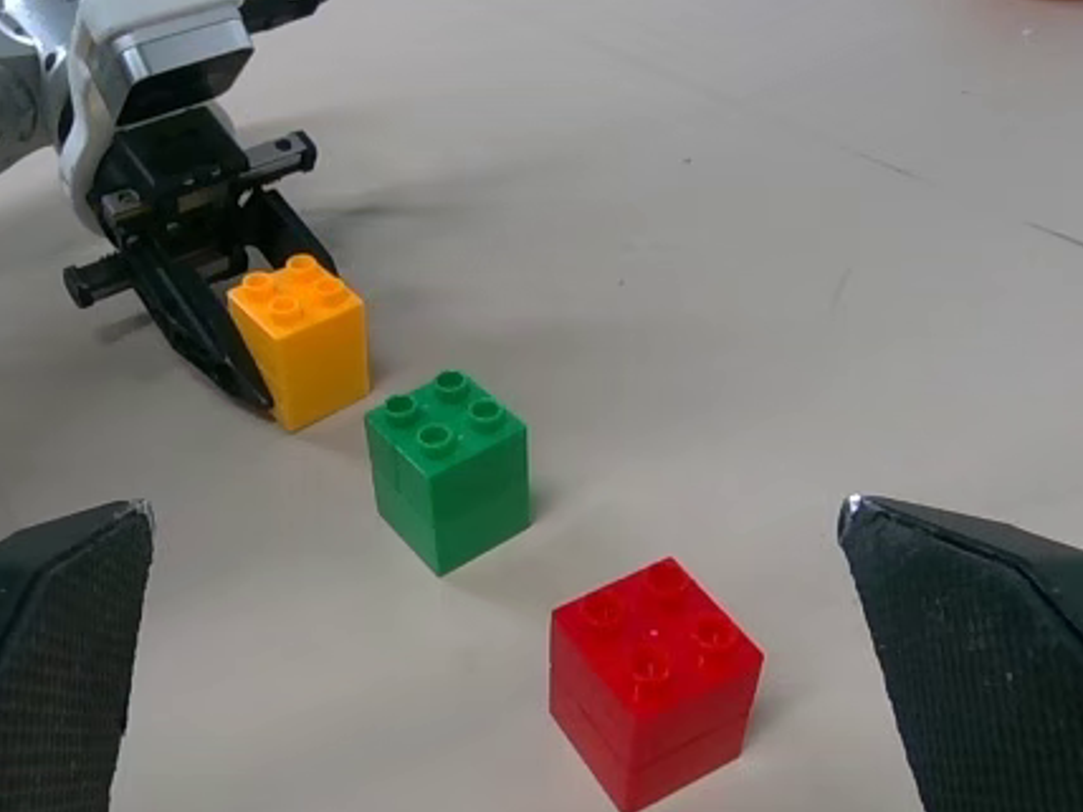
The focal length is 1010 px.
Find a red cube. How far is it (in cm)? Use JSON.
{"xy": [654, 671], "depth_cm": 19.1}
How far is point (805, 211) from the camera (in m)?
0.384
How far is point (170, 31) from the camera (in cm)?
28.8
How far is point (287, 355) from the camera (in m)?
0.291
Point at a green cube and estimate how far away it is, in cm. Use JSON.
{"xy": [446, 443], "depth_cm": 24.1}
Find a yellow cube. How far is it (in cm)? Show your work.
Location: (299, 317)
Endpoints: (281, 271), (340, 408)
Span in the image = √((340 - 281)² + (408 - 271)²) = 149 px
Real span ≈ 4.6 cm
Distance = focal length × real span / span in the image = 1010 × 4.6 / 149 = 31.2 cm
